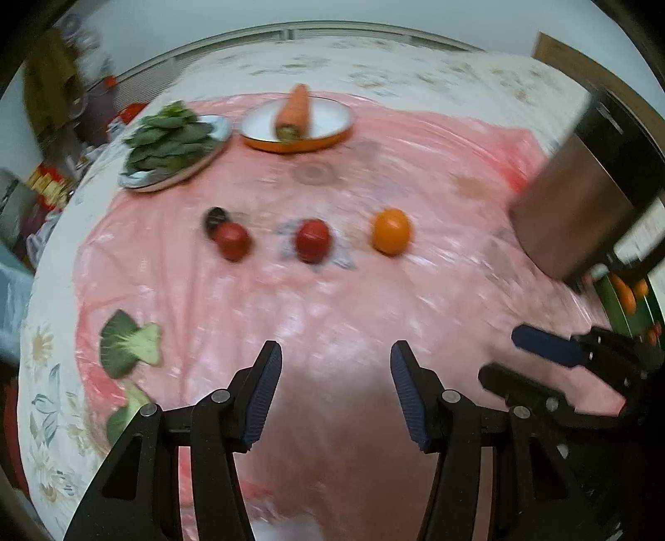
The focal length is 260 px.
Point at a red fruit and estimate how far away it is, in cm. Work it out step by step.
Position in the image: (313, 240)
Edge pixels: (313, 218), (313, 264)
Span in the image = 264 - 218 = 46 px
True span: about 3.9 cm
Distance from the camera = focal length * true span / span in the image = 260 * 3.9 / 46 = 22.0 cm
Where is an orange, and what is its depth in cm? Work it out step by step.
Position in the image: (391, 231)
Edge pixels: (389, 257), (393, 208)
Span in the image = sqrt((393 - 389)^2 + (257 - 208)^2) = 49 px
True span: about 4.3 cm
Distance from the camera = focal length * true span / span in the image = 260 * 4.3 / 49 = 22.8 cm
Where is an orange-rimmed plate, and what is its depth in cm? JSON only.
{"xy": [333, 129], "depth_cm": 31.2}
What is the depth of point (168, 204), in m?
0.24
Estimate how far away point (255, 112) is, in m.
0.33
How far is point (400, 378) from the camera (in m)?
0.10
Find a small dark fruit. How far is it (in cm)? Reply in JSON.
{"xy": [215, 217], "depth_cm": 21.0}
